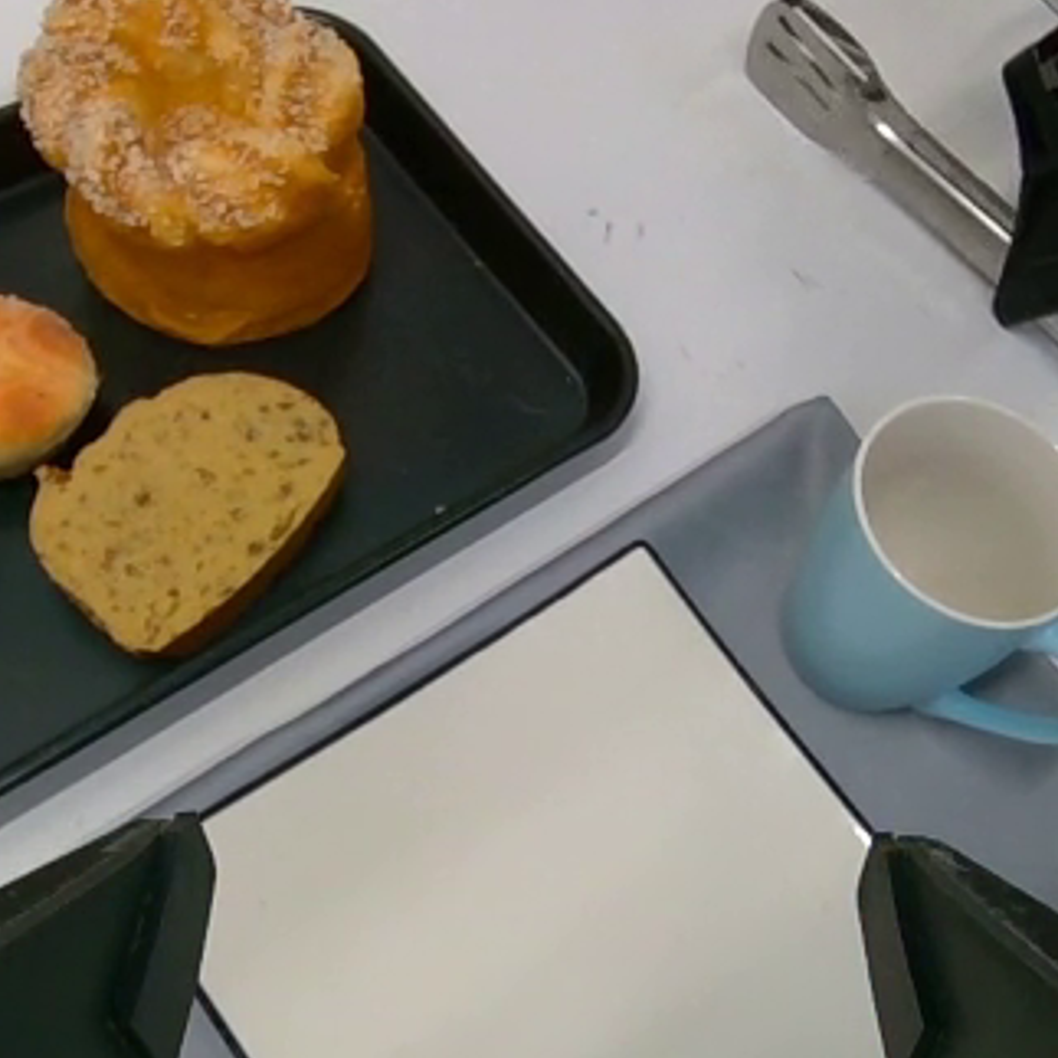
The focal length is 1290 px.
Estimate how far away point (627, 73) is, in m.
0.576
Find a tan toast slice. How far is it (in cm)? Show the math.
Pixel: (188, 502)
Opposite edges: (70, 597), (316, 401)
Size in the image = sqrt((316 - 70)^2 + (597 - 401)^2) = 315 px
Actual size: about 11.0 cm
Depth = focal length * actual size / size in the image = 1290 * 11.0 / 315 = 45.0 cm
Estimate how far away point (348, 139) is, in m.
0.450
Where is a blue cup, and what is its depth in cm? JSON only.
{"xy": [958, 558], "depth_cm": 44.6}
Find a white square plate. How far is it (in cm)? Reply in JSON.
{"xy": [548, 935], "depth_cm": 41.6}
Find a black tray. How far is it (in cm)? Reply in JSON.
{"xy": [515, 312], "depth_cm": 51.8}
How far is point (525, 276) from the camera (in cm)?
51.3
